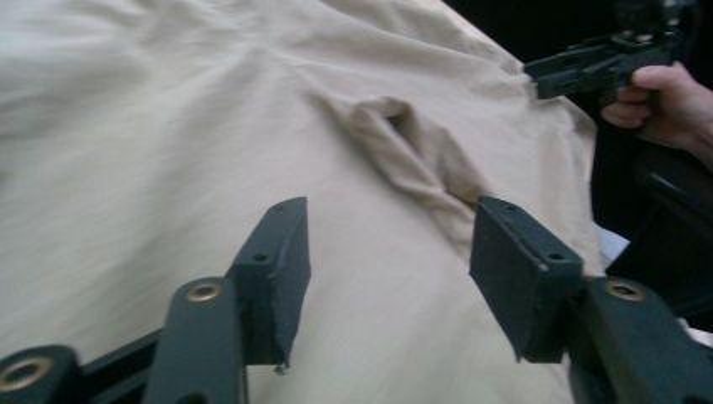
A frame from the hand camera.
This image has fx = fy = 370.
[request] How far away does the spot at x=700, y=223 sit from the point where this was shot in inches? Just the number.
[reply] 14.0
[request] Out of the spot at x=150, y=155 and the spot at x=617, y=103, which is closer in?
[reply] spot at x=150, y=155
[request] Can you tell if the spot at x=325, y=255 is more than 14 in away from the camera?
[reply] No.
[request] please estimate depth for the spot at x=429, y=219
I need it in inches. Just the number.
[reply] 8.9
